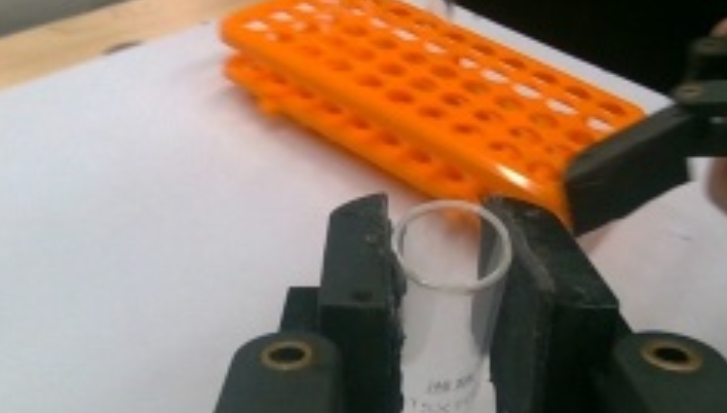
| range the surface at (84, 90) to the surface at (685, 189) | 38.5 centimetres. |
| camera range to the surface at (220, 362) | 28.1 centimetres. |
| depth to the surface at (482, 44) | 43.5 centimetres. |
